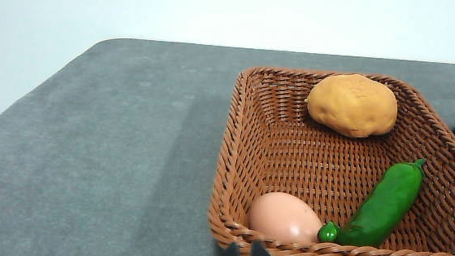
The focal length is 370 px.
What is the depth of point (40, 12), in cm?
67.5
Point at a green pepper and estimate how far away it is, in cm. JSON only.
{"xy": [394, 194], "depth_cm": 28.0}
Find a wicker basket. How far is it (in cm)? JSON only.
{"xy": [440, 253], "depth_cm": 19.7}
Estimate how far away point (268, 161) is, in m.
0.361
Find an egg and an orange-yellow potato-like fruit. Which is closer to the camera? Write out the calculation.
Egg: at (280, 216), depth ≈ 24.2 cm
Orange-yellow potato-like fruit: at (354, 104), depth ≈ 36.9 cm
Comparison: 24.2 < 36.9
Answer: egg
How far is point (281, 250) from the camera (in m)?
0.198
